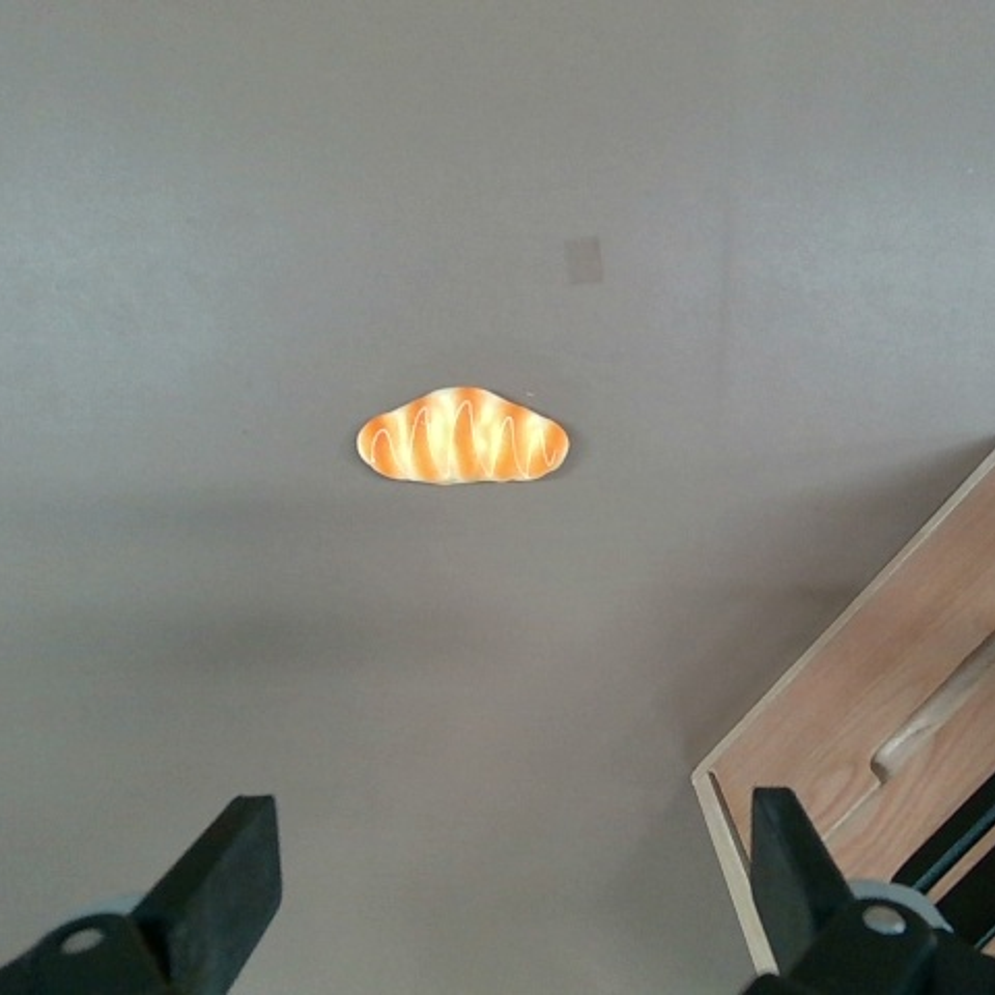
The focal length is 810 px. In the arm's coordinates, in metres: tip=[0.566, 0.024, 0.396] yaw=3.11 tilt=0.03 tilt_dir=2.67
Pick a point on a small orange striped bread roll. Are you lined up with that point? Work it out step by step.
Small orange striped bread roll: pixel (461, 434)
Spot straight below the gripper: (534, 486)
Gap right in the image ≈ -0.043 m
Gap up in the image ≈ 0.038 m
Image right, in the arm's axes = (cos(yaw), sin(yaw)) = (cos(3.11), sin(3.11)) = (-1.000, 0.032)
Image up, in the arm's axes = (-sin(yaw), cos(yaw)) = (-0.032, -1.000)
Move = gap right × image right + gap up × image up = -0.043 × (-1.000, 0.032) + 0.038 × (-0.032, -1.000) = (0.042, -0.039) m
Goal = tip + move = (0.566, 0.024) + (0.042, -0.039) = (0.608, -0.015) m
Distance to move = √(0.042² + (-0.039)²) = 0.057 m
Lined up (within 0.02 m)? 0.057 ≥ 0.02, so no
